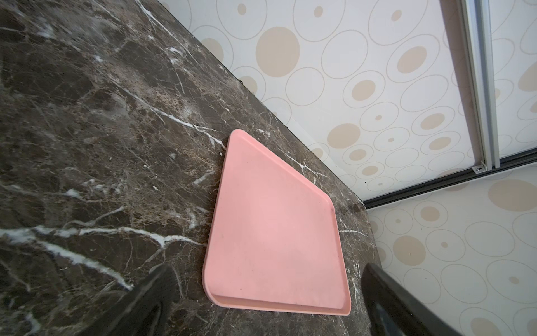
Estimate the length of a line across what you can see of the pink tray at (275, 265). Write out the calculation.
Actual size ≈ 27.0 cm
Opposite edges: (275, 310), (286, 163)
Size in the image = √((286 - 275)² + (310 - 163)²) = 147 px
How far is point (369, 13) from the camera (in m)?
0.38
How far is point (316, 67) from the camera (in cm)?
47.0
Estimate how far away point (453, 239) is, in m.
0.66
